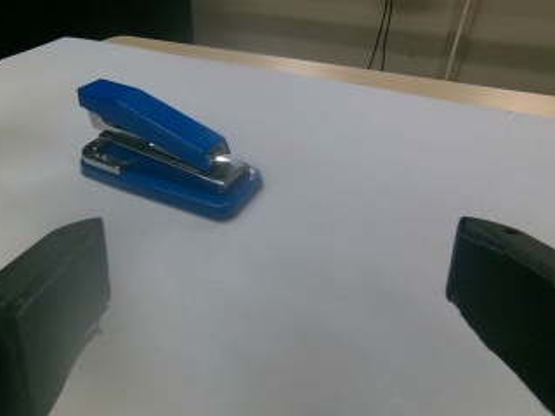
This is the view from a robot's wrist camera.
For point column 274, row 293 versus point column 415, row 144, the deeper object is point column 415, row 144.
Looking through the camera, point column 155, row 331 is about 16.5 centimetres away.
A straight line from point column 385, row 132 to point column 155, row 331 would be 22.6 centimetres long.
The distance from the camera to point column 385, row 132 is 30.1 centimetres.
